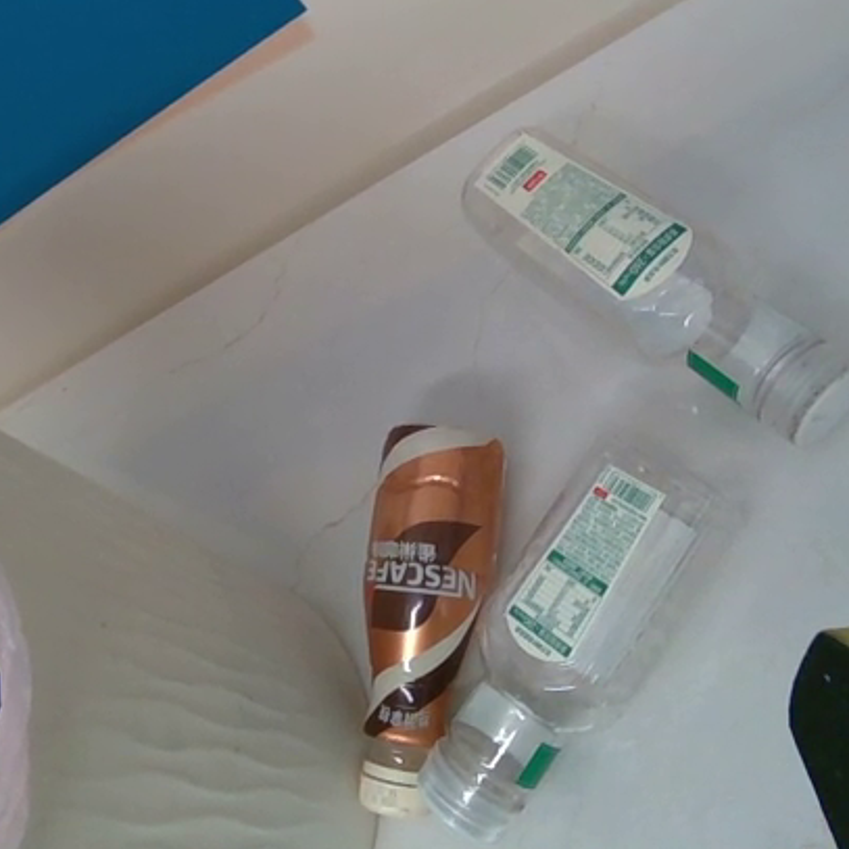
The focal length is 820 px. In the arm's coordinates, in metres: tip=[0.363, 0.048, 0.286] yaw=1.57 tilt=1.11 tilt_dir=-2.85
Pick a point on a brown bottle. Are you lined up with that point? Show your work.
Brown bottle: pixel (428, 591)
Where the gripper would land, going straight down: (763, 815)
Error right in the image: about -0.108 m
Error up in the image: about 0.084 m
Image right, in the arm's axes = (cos(yaw), sin(yaw)) = (cos(1.57), sin(1.57)) = (0.001, 1.000)
Image up, in the arm's axes = (-sin(yaw), cos(yaw)) = (-1.000, 0.001)
Move = error right * image right + error up * image up = -0.108 * (0.001, 1.000) + 0.084 * (-1.000, 0.001) = (-0.084, -0.108) m
New position = tip + move = (0.363, 0.048) + (-0.084, -0.108) = (0.279, -0.060) m
Distance to move = sqrt((-0.084)^2 + (-0.108)^2) = 0.137 m
Lined up (within 0.02 m)? 0.137 >= 0.02, so no
